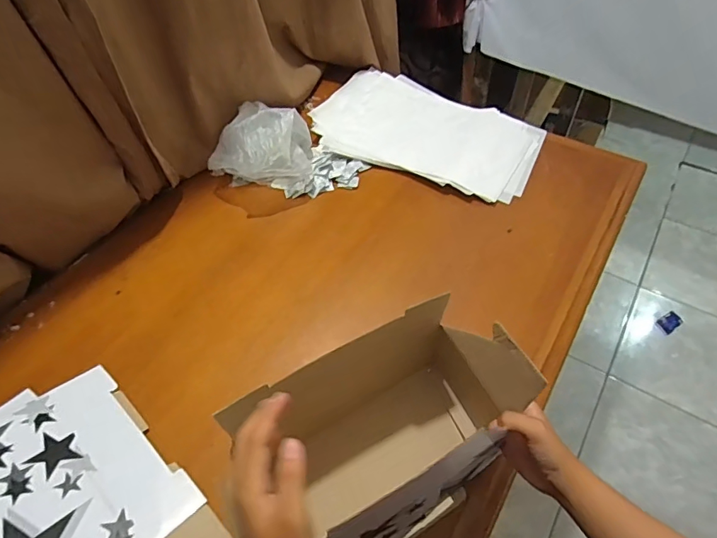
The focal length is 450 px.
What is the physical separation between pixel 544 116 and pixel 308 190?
54.04 inches

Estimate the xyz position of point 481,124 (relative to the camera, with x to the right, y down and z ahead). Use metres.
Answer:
(0.254, -0.300, 0.938)

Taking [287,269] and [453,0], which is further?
[453,0]

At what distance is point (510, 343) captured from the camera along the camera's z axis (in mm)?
458

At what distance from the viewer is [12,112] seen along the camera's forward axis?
1.902 ft

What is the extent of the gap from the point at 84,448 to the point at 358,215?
537mm

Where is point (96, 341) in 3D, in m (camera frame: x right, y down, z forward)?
(-0.408, 0.113, 0.703)

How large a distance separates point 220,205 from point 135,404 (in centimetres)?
39.4

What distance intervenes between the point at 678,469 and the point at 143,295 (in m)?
1.410

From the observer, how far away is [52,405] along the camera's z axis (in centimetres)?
62.0

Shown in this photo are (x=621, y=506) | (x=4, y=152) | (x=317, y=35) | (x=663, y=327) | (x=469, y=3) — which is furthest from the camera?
(x=663, y=327)

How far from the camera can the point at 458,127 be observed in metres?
0.934

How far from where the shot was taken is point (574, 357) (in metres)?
1.385

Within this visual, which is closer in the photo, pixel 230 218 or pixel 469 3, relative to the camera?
pixel 230 218

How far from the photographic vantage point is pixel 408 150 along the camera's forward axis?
0.905m

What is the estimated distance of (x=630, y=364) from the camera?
1407 mm

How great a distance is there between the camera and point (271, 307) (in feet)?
2.389

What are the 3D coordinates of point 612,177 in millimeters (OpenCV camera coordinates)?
(477, -171, 851)

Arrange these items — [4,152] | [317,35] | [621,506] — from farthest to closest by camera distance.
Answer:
1. [317,35]
2. [4,152]
3. [621,506]

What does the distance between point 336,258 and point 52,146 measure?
0.446 m

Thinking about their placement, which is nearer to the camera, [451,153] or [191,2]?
[191,2]

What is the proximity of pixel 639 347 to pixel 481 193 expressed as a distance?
968 millimetres

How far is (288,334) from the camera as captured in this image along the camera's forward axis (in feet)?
2.295
